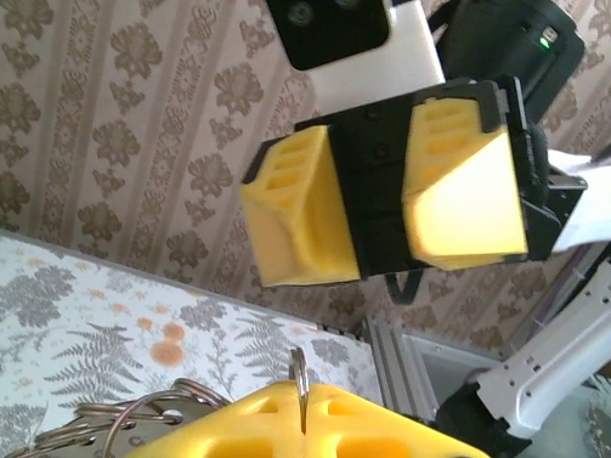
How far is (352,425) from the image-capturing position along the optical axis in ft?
0.238

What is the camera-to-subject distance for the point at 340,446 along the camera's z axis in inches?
2.73

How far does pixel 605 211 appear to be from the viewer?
12.54 inches

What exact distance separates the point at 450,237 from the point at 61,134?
687 mm

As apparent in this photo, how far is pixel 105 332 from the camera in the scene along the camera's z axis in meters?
0.578

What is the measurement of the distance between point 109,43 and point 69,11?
0.191 ft

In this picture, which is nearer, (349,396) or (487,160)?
(349,396)

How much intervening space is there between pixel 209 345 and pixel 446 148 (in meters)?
0.559

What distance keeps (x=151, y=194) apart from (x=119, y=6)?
0.260 m

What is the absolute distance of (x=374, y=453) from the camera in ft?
0.235

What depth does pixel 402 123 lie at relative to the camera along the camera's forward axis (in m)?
0.178

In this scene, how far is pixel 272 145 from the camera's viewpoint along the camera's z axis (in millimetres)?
172

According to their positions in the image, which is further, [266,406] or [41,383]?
[41,383]

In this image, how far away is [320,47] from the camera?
18.0 cm

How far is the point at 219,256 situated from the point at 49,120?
317mm

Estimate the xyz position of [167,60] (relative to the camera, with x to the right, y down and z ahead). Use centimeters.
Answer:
(-18.4, -22.4, 62.3)

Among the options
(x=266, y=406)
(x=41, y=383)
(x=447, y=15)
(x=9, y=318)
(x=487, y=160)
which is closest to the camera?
(x=266, y=406)

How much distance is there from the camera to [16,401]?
459 mm

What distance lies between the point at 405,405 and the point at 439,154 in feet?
2.036

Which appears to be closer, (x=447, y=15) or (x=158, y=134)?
(x=447, y=15)

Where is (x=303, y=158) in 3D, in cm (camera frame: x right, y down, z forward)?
(-0.1, -2.3, 15.3)

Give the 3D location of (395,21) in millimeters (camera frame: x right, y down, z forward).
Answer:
(32, -75, 172)

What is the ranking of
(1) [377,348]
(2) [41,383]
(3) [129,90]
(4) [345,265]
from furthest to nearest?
1. (1) [377,348]
2. (3) [129,90]
3. (2) [41,383]
4. (4) [345,265]
